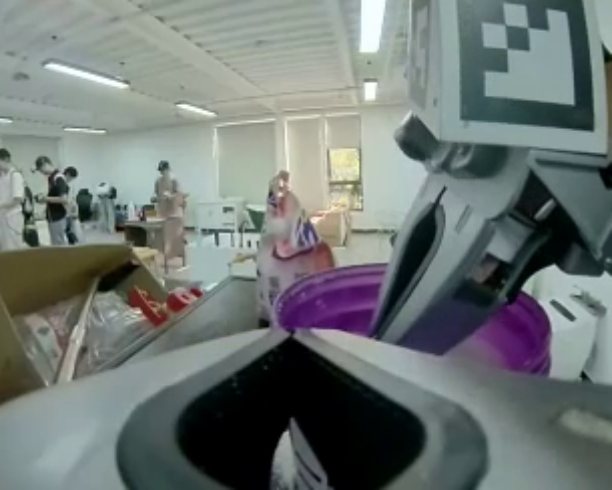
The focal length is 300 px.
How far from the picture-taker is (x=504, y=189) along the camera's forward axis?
0.326 ft

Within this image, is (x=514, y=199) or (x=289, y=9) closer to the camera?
(x=514, y=199)

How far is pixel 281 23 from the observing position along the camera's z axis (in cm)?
239.4

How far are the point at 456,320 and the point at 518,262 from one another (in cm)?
3.6

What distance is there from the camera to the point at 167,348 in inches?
16.38

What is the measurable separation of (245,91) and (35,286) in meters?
3.951

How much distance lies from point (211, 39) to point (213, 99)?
55.33 inches

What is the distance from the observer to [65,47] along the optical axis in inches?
86.72

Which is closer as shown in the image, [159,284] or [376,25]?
[159,284]

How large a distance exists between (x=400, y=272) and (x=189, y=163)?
14.864 ft

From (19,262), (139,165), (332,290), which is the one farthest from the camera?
(139,165)

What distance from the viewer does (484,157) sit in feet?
0.351

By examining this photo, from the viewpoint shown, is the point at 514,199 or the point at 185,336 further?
the point at 185,336

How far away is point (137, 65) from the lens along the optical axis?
298.4 centimetres

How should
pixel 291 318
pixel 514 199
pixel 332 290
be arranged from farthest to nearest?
pixel 332 290, pixel 291 318, pixel 514 199

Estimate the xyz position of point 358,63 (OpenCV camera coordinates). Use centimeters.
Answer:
(69.3, -225.3, 334.5)

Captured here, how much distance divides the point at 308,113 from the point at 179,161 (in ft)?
6.744

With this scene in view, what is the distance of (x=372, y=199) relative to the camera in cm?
447.3

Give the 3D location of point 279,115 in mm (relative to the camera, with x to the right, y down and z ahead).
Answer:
(-370, -1870, 4106)

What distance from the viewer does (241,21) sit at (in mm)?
2301

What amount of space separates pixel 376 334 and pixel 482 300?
65mm

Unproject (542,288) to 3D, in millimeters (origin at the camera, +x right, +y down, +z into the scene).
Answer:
(1823, 403, 2087)

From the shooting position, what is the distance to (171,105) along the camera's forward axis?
3.704 m
